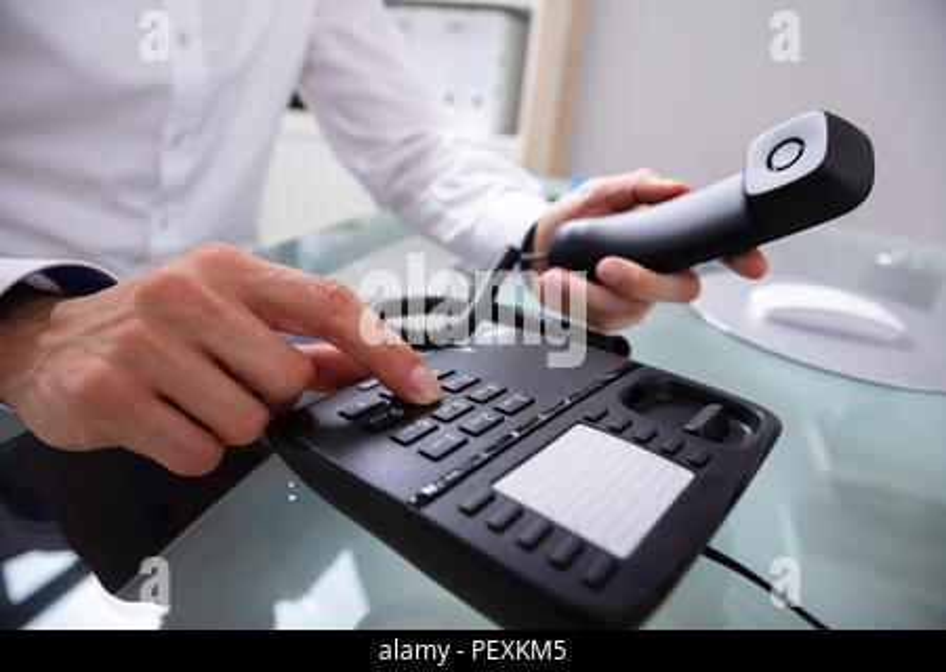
Input: What's the depth to the handset earpiece?
Output: 0.388 m
